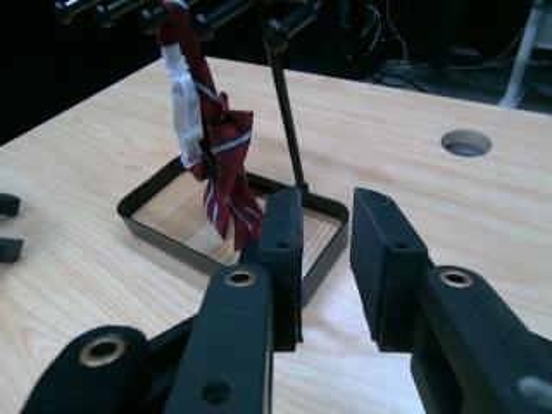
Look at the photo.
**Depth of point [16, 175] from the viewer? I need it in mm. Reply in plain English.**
The depth of point [16, 175] is 479 millimeters.

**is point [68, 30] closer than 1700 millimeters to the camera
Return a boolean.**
true

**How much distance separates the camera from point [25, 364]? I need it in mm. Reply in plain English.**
In this image, the depth of point [25, 364] is roughly 283 millimeters.

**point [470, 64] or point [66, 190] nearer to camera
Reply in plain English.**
Between point [470, 64] and point [66, 190], the lens is nearest to point [66, 190].

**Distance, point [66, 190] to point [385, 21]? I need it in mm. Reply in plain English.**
The segment joining point [66, 190] and point [385, 21] has a length of 1816 millimeters.

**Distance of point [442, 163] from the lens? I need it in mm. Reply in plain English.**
Point [442, 163] lies at roughly 365 millimeters from the camera.

